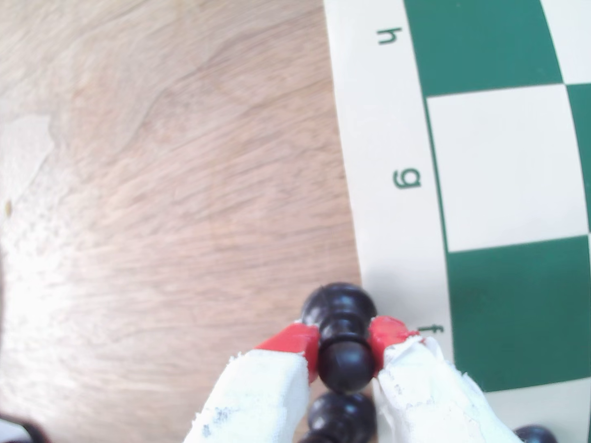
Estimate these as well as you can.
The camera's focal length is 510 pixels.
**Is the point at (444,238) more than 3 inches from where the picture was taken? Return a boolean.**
true

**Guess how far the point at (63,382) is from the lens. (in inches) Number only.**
6.6

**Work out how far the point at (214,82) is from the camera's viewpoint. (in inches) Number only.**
5.5

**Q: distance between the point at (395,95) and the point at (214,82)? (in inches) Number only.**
2.1

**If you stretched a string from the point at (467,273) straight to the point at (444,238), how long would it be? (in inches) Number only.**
0.4

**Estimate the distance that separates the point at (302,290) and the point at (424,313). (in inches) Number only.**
1.3

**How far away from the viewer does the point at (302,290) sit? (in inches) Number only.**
5.2

